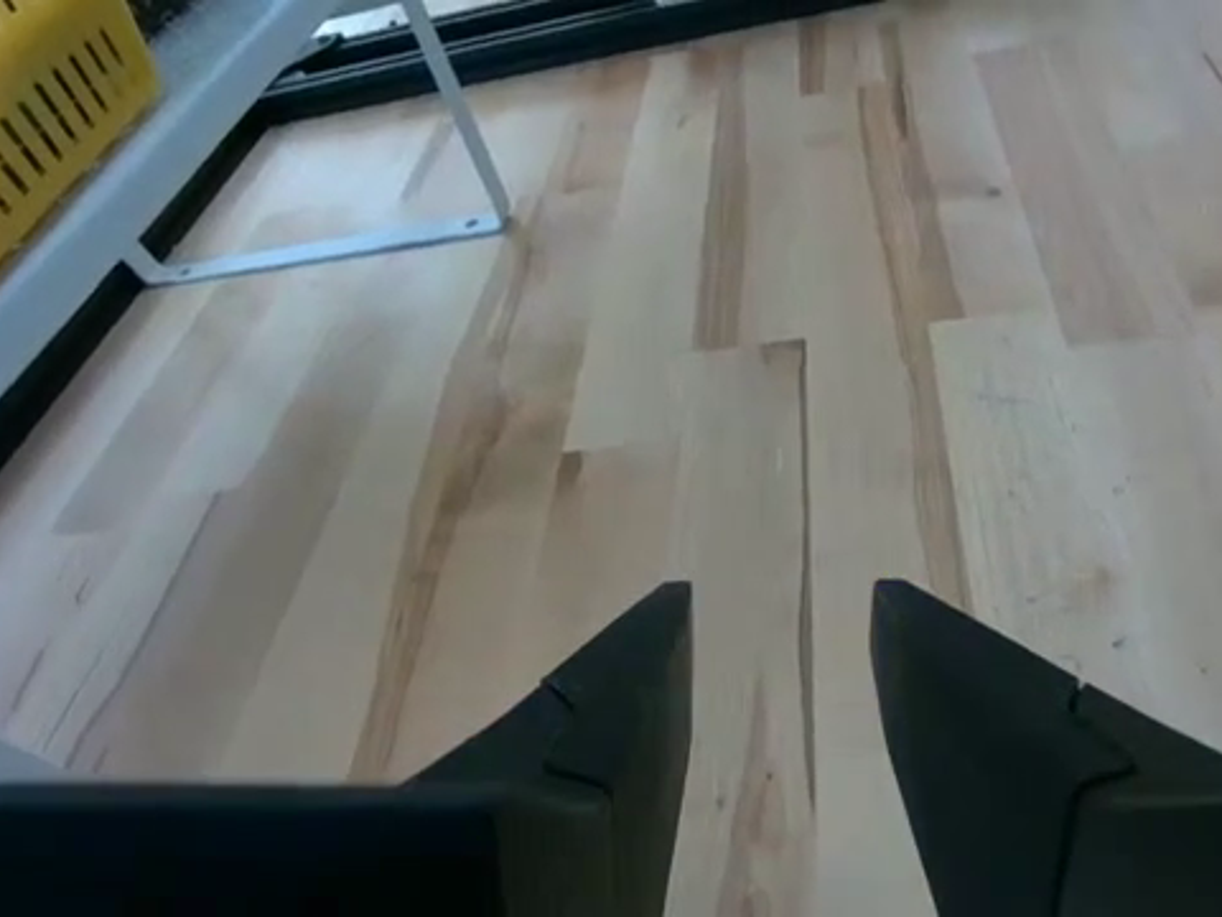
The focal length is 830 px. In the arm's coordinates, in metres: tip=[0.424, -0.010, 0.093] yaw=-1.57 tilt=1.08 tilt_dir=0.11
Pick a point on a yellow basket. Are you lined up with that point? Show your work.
Yellow basket: pixel (24, 75)
Spot straight below the gripper: (856, 854)
Error right in the image ≈ -0.147 m
Error up in the image ≈ 0.118 m
Image right, in the arm's axes = (cos(yaw), sin(yaw)) = (cos(-1.57), sin(-1.57)) = (0.001, -1.000)
Image up, in the arm's axes = (-sin(yaw), cos(yaw)) = (1.000, 0.001)
Move = error right · image right + error up · image up = -0.147 · (0.001, -1.000) + 0.118 · (1.000, 0.001) = (0.118, 0.147) m
Goal = tip + move = (0.424, -0.010) + (0.118, 0.147) = (0.542, 0.137) m
Length of the move = √(0.118² + 0.147²) = 0.189 m
Lined up (within 0.02 m)? 0.189 ≥ 0.02, so no
